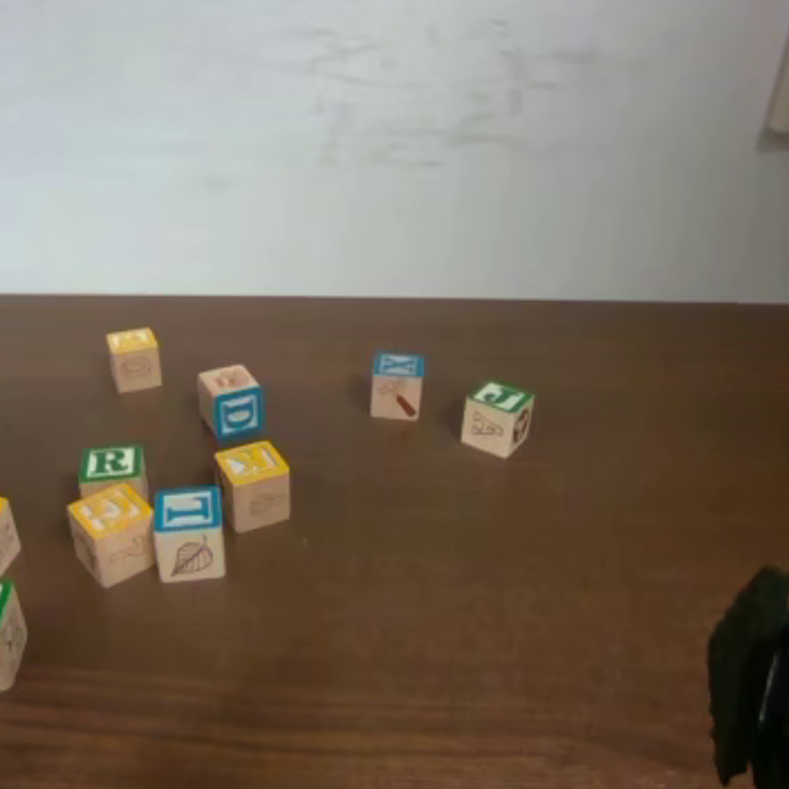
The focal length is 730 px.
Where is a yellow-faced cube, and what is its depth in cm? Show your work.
Pixel: (249, 465)
Edge pixels: (246, 445), (266, 523)
Apparent size = √((266 - 246)² + (523 - 445)²) = 81 px
Real size ≈ 4.1 cm
Distance from the camera = focal length × real size / apparent size = 730 × 4.1 / 81 = 37.0 cm
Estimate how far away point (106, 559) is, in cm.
32.8
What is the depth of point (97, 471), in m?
0.361
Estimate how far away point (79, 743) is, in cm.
26.7
